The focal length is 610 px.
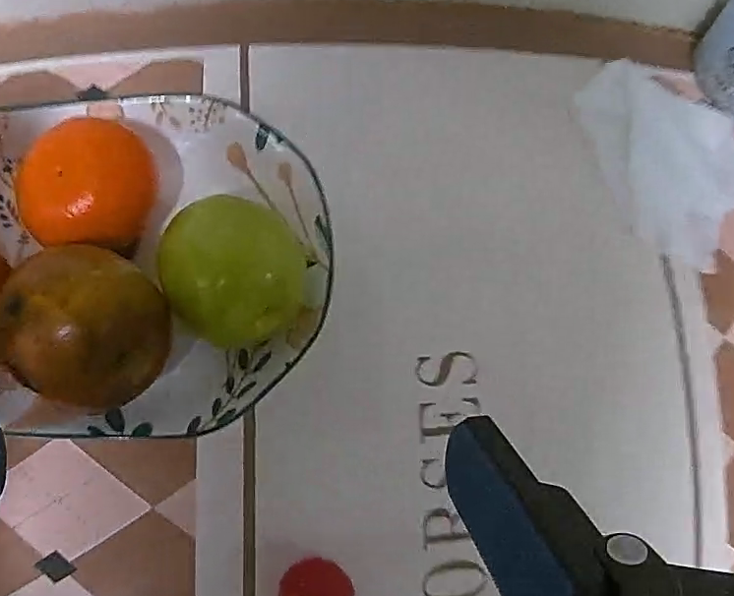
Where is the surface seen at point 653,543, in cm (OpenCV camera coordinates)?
(14.9, 12.1, 26.3)

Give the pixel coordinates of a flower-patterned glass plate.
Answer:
[297, 169]

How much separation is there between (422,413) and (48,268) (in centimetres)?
16.6

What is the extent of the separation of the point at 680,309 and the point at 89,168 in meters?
0.300

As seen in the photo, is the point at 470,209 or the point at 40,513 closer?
the point at 40,513

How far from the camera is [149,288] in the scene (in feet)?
0.680

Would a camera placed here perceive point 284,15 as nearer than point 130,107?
No

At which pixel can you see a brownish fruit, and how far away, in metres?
(81, 327), 0.183 metres

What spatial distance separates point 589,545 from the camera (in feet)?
0.263

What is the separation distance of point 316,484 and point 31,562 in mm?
129

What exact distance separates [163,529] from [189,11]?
0.278 meters

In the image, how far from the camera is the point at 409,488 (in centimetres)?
25.4

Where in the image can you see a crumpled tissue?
[661,169]

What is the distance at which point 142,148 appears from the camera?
0.761ft

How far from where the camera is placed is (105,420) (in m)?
0.218

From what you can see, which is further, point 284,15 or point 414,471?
point 284,15

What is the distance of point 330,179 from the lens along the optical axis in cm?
29.2

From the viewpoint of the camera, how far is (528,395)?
0.902 feet

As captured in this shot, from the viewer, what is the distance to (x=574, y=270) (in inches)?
11.73

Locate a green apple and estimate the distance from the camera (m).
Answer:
(233, 269), 0.210 m

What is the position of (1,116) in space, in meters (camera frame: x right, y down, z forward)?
(-0.175, -0.089, 0.248)
